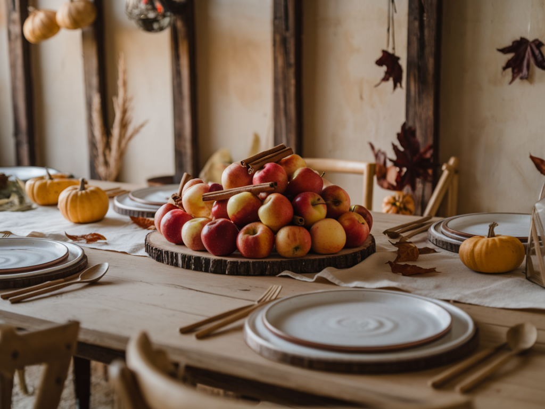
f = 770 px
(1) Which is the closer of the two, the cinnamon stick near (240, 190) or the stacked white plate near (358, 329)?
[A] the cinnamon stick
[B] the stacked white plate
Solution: B
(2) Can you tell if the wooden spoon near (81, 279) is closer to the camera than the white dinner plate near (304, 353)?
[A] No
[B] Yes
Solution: A
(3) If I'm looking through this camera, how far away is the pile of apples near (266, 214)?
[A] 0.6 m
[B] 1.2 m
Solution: B
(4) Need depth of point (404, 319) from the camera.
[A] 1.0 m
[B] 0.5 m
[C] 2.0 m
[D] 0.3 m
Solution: A
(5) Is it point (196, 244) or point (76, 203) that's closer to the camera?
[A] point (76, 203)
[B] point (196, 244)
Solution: B
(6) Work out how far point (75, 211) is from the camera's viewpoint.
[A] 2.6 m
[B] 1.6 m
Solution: B
